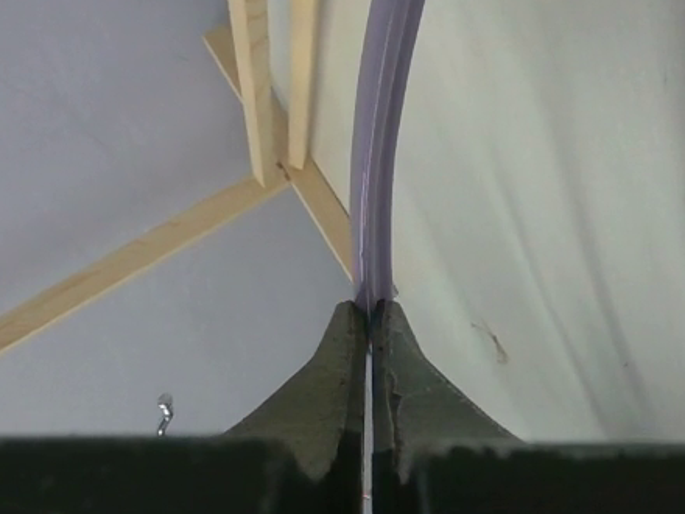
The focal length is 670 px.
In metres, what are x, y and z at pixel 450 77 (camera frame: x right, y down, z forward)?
(0.041, -0.067, 0.247)

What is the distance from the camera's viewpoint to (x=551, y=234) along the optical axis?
0.804 feet

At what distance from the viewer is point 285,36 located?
416mm

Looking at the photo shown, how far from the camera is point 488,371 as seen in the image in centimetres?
43.1

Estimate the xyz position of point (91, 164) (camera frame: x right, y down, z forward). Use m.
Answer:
(-0.214, -0.080, 0.583)

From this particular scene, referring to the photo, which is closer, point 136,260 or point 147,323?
point 136,260

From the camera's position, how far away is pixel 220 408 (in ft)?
2.25

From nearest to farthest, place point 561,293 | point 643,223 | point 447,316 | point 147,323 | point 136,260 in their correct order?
1. point 643,223
2. point 561,293
3. point 447,316
4. point 136,260
5. point 147,323

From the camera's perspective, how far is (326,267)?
681mm

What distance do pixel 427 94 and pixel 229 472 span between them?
0.26 m

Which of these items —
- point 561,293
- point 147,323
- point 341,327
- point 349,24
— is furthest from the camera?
point 147,323

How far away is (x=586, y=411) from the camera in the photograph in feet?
1.03

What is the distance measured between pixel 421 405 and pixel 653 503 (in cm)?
5.6

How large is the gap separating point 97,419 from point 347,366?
0.60m

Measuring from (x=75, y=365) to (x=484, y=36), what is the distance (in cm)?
53.2

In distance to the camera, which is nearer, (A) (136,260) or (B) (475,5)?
(B) (475,5)

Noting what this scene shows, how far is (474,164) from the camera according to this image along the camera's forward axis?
0.27m

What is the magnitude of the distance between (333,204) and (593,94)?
0.38 m

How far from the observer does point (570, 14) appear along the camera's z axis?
0.17 meters

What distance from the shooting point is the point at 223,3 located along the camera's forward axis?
579 millimetres

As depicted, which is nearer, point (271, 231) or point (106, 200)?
point (106, 200)

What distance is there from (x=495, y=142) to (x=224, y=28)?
40.1cm

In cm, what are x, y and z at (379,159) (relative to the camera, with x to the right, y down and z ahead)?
(0.7, -1.8, 12.5)
